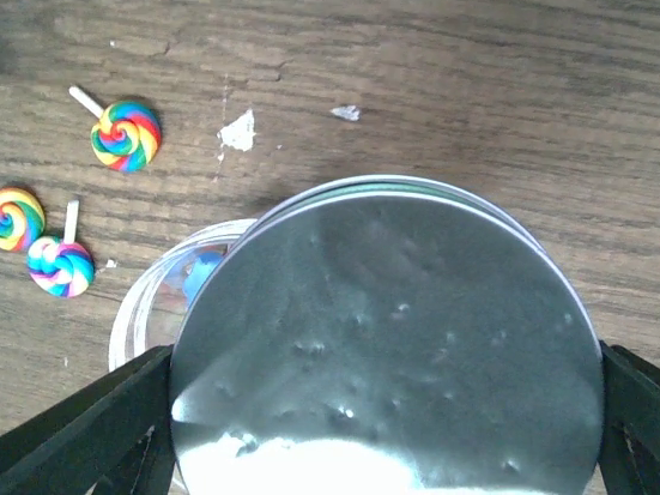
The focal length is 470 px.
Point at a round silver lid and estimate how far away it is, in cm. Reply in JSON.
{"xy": [385, 342], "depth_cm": 8.0}
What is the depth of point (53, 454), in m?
0.06
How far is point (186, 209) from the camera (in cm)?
18.6
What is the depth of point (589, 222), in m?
0.17
